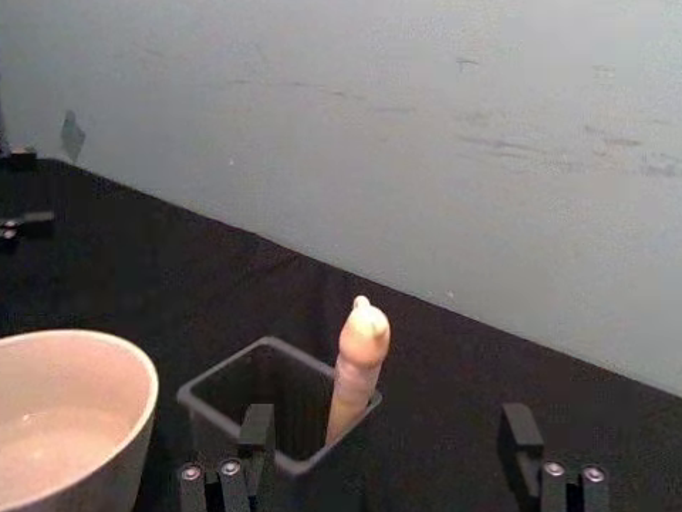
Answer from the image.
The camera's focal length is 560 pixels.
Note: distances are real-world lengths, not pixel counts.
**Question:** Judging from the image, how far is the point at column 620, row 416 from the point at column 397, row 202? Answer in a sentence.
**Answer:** The actual distance between the point at column 620, row 416 and the point at column 397, row 202 is close to 255 mm.

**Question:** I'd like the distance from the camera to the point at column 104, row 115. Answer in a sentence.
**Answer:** The point at column 104, row 115 has a depth from the camera of 763 mm.

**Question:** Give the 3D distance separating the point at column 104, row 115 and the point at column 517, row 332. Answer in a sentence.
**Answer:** The vector from the point at column 104, row 115 to the point at column 517, row 332 has a length of 607 mm.

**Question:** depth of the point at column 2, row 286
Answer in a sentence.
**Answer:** The camera sees the point at column 2, row 286 at a depth of 523 mm.

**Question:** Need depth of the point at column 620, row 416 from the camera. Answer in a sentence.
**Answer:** The estimated depth of the point at column 620, row 416 from the camera is 388 mm.

